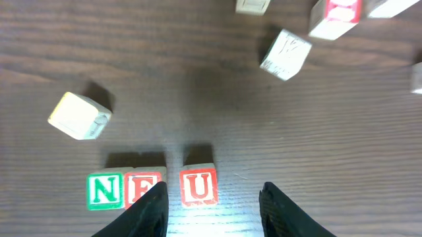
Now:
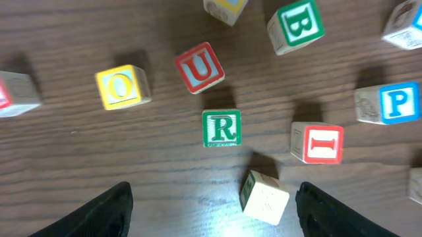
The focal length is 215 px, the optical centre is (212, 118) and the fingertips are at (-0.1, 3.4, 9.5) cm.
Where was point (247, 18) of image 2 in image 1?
out of view
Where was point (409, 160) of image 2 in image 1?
[412, 58]
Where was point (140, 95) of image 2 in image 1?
out of view
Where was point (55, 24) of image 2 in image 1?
out of view
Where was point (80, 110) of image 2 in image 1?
out of view
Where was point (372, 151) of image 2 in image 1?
[380, 44]
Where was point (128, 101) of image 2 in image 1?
out of view
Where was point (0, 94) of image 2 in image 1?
out of view
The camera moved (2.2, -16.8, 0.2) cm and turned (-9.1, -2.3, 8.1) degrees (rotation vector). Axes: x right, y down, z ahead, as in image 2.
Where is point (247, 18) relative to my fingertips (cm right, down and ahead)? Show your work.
In image 1: out of view, so can't triangulate
Depth ≈ 18.8 cm
Right of the camera = (x - centre x) · depth / focal length = (247 - 212) · 18.8 / 215 = 3.1 cm
Down from the camera = (y - centre y) · depth / focal length = (18 - 118) · 18.8 / 215 = -8.7 cm
Offset = (right, down, depth) - fingertips = (3.1, -8.7, 18.8) - (-0.1, 3.4, 9.5) = (3.2, -12.1, 9.3) cm
If I closed now, would that point be between the fingertips? no
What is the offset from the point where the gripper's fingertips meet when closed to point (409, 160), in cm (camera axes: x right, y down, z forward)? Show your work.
In image 1: (412, 58)
Lens distortion: small
Corrected for the turn = (412, 58) rotated by (9.1, 2.3, -8.1) degrees = (430, -17)
Disparity in y = -17 - 160 = -177 px
Pixels from centre = -17 - 118 = -135 px
Depth = (focal length · move down - pixels from centre · move ahead) / disparity = (215 · (-16.8) - (-135) · 0.2) / (-177) = (-3612 - (-27)) / (-177) = -3585 / (-177) = 20.3 cm
Right of the camera ≈ 18.9 cm
Down from the camera ≈ 4.1 cm
Offset = (right, down, depth) - fingertips = (18.9, 4.1, 20.3) - (-0.1, 3.4, 9.5) = (19.0, 0.7, 10.8) cm
If I closed now, would that point be between the fingertips? no
